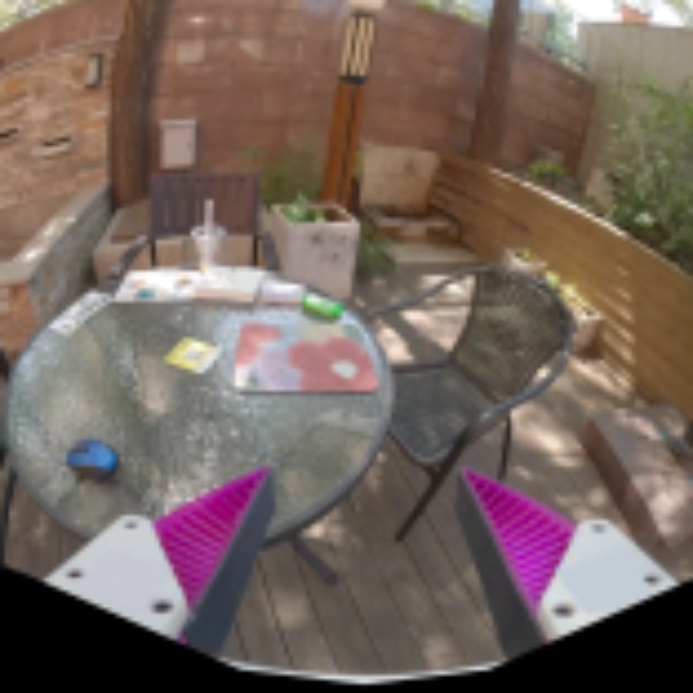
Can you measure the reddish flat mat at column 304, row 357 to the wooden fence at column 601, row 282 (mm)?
2329 mm
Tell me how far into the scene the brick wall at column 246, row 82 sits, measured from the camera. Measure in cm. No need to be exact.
284 cm
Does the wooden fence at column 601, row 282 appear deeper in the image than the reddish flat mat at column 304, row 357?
Yes
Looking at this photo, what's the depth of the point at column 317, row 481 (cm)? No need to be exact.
52 cm
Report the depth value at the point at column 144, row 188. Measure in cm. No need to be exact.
297 cm
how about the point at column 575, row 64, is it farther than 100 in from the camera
Yes
